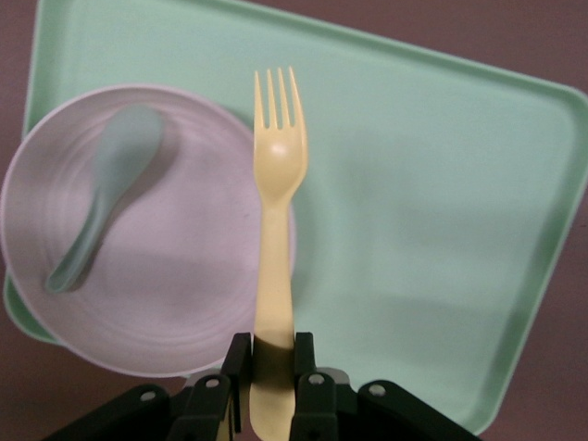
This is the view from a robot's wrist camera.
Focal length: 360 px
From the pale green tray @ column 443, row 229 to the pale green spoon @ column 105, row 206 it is twenty-four centimetres.
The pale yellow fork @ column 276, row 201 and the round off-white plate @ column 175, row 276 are fifteen centimetres apart.
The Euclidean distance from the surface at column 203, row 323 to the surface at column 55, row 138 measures sixteen centimetres.
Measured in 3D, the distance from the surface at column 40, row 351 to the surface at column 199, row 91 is twenty-five centimetres.
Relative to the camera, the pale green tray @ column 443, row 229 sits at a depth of twenty-six centimetres.
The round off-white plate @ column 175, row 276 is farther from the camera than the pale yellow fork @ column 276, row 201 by eleven centimetres.
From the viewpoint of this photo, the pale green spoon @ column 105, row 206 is twenty-five centimetres away.
